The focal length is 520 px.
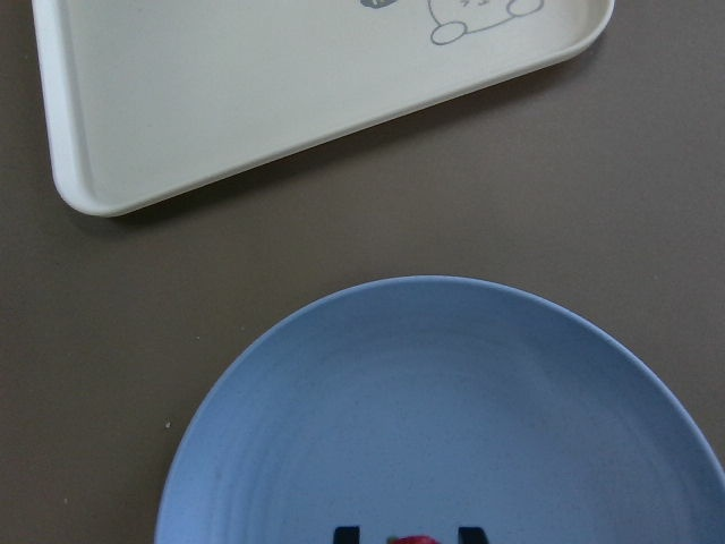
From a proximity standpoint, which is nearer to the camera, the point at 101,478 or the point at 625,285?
the point at 625,285

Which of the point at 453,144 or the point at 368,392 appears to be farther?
the point at 453,144

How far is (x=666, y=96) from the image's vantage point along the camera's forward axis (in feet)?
0.82

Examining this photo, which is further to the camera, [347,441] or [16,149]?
[16,149]

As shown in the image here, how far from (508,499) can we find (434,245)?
116 millimetres

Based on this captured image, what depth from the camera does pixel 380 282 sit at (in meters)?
0.22

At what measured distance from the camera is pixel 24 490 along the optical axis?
0.860 ft

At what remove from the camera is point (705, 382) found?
0.719 feet

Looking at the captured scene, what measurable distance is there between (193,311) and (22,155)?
15.1 centimetres

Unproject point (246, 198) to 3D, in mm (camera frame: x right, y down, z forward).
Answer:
(-62, -38, 276)

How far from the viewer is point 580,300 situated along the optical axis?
0.772 feet

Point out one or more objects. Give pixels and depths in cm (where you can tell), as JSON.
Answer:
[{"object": "plate", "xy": [452, 397], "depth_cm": 22.9}, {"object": "strawberry", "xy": [408, 540]}]

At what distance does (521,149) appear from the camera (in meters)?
0.26

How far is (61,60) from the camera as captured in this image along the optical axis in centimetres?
31.5

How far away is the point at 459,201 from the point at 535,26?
0.10m

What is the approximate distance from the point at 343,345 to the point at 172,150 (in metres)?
0.15

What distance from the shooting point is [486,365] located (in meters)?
0.23

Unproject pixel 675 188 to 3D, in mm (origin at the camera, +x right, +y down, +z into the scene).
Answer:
(142, -37, 239)
